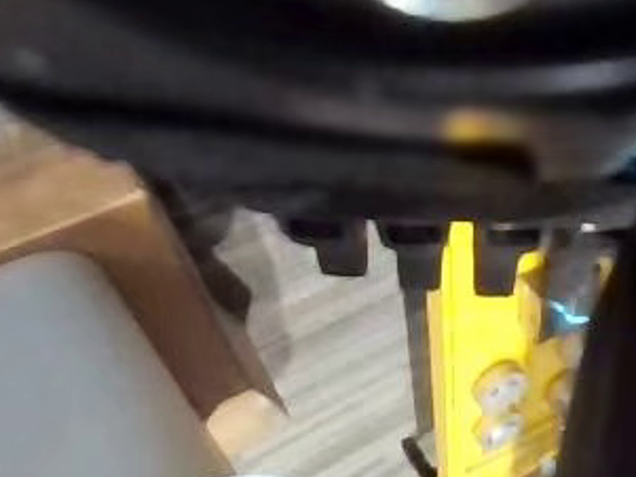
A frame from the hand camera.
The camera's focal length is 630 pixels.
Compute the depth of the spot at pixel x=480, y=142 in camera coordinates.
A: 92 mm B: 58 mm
B
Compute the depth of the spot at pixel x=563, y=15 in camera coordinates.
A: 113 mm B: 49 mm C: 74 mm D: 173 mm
B
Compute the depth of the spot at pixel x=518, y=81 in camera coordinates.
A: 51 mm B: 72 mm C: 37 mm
A
